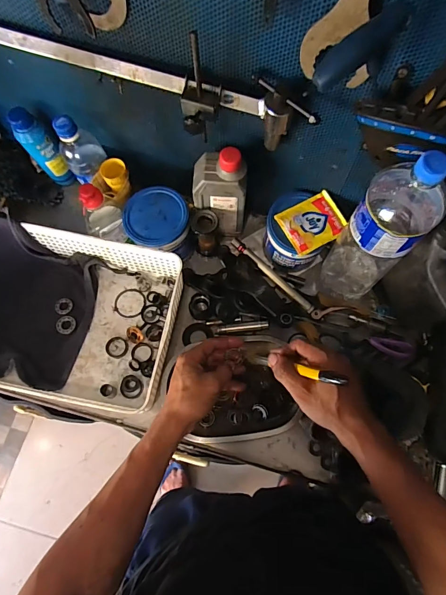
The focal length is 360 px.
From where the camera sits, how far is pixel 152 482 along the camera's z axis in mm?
411

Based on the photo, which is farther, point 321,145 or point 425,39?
point 321,145

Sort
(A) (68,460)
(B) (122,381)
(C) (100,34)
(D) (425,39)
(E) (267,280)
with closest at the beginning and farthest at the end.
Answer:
(D) (425,39), (C) (100,34), (B) (122,381), (E) (267,280), (A) (68,460)

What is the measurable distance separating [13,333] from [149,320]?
213 millimetres

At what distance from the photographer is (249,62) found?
16.89 inches

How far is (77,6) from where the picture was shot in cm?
39.7

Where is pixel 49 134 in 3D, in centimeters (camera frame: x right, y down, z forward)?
(-27.3, -25.7, 59.9)

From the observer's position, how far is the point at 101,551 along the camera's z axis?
35.4cm

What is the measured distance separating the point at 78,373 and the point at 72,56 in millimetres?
431

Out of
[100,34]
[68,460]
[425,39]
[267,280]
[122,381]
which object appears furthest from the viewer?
[68,460]

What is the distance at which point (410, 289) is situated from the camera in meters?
0.532

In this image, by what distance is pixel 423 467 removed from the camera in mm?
528

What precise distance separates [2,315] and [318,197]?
0.538m

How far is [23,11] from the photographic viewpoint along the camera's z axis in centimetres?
45.3

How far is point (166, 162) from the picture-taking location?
0.623m

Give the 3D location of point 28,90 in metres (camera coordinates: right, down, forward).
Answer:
(-0.284, -0.301, 0.559)

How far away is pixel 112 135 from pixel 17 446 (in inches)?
48.78

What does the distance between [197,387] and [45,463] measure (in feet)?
3.779

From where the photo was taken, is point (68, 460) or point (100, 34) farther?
point (68, 460)

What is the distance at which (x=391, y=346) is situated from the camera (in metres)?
0.596

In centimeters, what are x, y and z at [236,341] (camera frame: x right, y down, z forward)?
(2.0, 6.5, 52.5)

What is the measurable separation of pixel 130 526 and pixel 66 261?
43.7 cm
